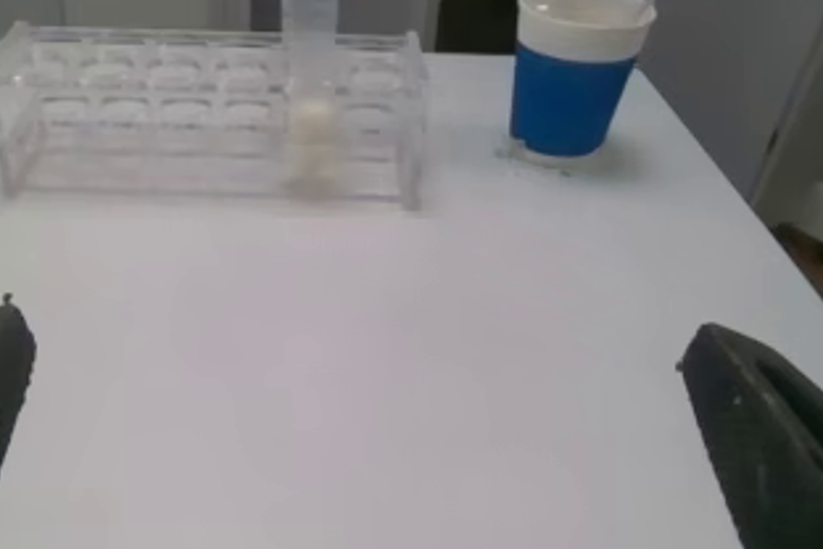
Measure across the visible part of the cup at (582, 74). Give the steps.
Real size: about 6.3 cm
Edges: (516, 70), (626, 77)
Apparent size = sqrt((626 - 516)^2 + (77 - 70)^2) = 110 px
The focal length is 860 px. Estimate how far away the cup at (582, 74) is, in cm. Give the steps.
Distance = focal length * real size / apparent size = 860 * 6.3 / 110 = 49.3 cm
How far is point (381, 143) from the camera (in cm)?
50.5
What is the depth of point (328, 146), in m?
0.476
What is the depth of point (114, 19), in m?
1.283
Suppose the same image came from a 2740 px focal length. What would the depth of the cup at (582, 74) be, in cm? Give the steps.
Distance = focal length * real size / apparent size = 2740 * 6.3 / 110 = 156.9 cm
